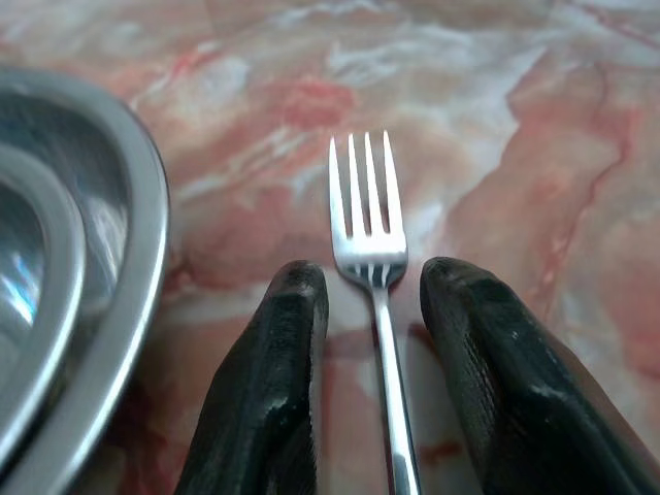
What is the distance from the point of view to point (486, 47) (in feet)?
0.698

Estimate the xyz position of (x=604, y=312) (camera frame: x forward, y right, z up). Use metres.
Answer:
(0.114, 0.077, -0.020)

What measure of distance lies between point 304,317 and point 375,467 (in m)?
0.041

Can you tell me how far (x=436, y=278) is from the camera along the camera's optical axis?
0.099 m

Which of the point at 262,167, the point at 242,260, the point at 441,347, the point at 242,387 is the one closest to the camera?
the point at 242,387

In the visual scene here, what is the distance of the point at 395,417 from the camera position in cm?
9.5

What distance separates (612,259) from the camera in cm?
12.5

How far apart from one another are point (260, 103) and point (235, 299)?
0.341 ft

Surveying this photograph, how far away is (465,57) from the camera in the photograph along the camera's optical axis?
208mm

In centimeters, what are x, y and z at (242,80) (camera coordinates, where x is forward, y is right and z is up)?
(20.3, -4.1, 7.9)

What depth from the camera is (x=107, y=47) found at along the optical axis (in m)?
0.234

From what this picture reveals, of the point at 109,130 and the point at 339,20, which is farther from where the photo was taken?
the point at 339,20

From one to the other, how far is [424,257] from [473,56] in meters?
0.134

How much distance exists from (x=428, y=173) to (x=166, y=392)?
0.366 ft

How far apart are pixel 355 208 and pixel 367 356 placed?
0.170 ft

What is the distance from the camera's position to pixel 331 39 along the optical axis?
22.6 cm

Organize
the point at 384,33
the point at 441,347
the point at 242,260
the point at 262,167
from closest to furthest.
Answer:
the point at 441,347 < the point at 242,260 < the point at 262,167 < the point at 384,33

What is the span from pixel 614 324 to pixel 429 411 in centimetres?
5.9

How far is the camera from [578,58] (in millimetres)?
203

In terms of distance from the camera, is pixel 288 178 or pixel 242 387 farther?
pixel 288 178

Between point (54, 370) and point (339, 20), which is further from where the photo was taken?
point (339, 20)

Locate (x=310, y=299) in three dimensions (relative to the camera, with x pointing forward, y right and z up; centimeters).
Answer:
(8.5, -0.3, -1.2)

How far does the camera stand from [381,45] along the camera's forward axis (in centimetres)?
21.9
